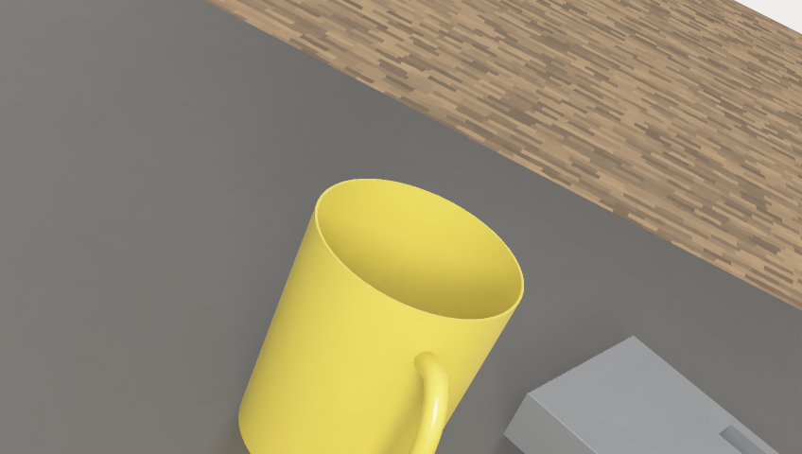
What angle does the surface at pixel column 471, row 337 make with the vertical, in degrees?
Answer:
2°
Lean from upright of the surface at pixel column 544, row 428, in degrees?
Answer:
0°
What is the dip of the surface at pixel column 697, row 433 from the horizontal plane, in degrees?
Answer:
0°
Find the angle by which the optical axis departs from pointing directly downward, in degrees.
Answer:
60°
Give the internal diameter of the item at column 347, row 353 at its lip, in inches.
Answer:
4 inches
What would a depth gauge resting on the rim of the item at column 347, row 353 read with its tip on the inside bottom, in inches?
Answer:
5 inches
